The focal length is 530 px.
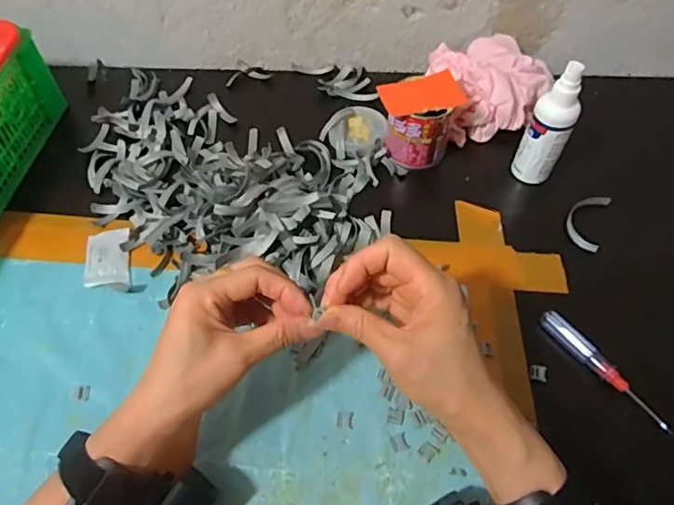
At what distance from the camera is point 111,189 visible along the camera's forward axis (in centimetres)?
54.1

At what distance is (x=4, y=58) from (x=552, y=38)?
23.43 inches

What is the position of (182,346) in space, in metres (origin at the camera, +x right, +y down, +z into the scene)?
(-0.094, 0.057, 0.314)

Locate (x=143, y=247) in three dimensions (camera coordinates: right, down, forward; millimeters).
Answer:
(-187, -4, 498)

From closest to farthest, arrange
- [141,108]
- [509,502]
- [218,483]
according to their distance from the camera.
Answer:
[509,502] < [218,483] < [141,108]

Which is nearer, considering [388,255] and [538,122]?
[388,255]

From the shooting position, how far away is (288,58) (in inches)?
25.82

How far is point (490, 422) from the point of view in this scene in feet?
1.015

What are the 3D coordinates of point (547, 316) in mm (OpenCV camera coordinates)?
(181, 56, 462)

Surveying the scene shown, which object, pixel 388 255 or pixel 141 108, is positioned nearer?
pixel 388 255

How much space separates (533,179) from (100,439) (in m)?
0.465

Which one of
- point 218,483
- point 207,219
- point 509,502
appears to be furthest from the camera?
point 207,219

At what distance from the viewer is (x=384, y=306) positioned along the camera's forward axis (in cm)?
36.9

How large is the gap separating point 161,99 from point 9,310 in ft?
0.985

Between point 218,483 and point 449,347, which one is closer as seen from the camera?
point 449,347

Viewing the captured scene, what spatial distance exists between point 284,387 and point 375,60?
0.428 m

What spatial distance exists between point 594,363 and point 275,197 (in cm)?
30.5

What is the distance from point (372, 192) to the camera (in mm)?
547

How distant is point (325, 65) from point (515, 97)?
9.15 inches

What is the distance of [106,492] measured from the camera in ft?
0.997

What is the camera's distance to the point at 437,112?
0.515 meters

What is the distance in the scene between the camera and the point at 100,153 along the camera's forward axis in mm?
564

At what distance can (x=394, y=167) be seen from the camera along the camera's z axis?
0.563 meters
